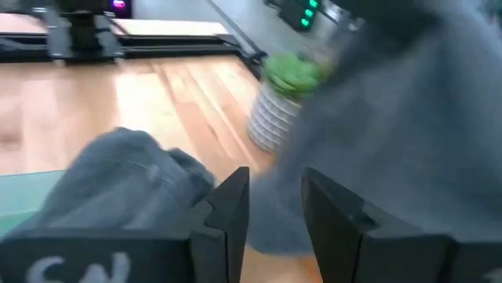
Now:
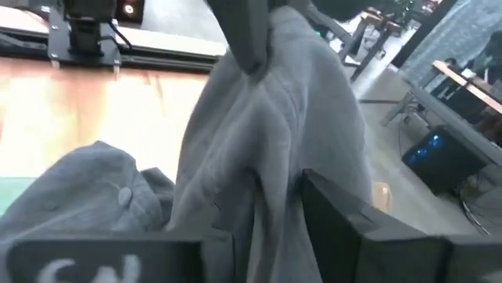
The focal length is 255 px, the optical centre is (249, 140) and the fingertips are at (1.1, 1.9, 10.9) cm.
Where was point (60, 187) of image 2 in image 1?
[89, 171]
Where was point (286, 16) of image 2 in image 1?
out of view
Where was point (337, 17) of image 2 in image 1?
out of view
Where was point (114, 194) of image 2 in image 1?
[142, 174]
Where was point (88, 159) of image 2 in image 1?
[112, 144]
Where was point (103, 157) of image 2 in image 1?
[126, 140]
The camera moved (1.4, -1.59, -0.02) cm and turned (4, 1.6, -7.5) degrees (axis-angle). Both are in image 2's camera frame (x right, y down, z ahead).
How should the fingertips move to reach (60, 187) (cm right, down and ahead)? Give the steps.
In image 1: (89, 171)
Lens distortion: small
Corrected for the turn = (89, 171) rotated by (-4, -1.6, 7.5) degrees = (74, 168)
Parallax in y = 168 - 187 = -19 px
Pixels from centre = 168 - 140 = 28 px
Depth = (focal length × move down - pixels from centre × move ahead) / parallax = (255 × (-1.59) - 28 × (-0.02)) / (-19) = (-405.45 - (-0.56)) / (-19) = -404.89 / (-19) = 21.3 cm
Right of the camera ≈ -16.0 cm
Down from the camera ≈ 4.0 cm
From the fingertips = (right, down, depth) - fingertips = (-16.0, 4.0, 21.3) - (1.1, 1.9, 10.9) = (-17.1, 2.1, 10.4) cm
If I closed now, would that point be between the fingertips? no
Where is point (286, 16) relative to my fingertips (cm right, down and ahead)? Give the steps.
In image 1: out of view, so can't triangulate
Depth ≈ 11.2 cm
Right of the camera = (x - centre x) × depth / focal length = (286 - 249) × 11.2 / 255 = 1.6 cm
Down from the camera = (y - centre y) × depth / focal length = (16 - 140) × 11.2 / 255 = -5.4 cm
From the fingertips = (right, down, depth) - fingertips = (1.6, -5.4, 11.2) - (1.1, 1.9, 10.9) = (0.5, -7.3, 0.3) cm
If I closed now, would that point be between the fingertips? no
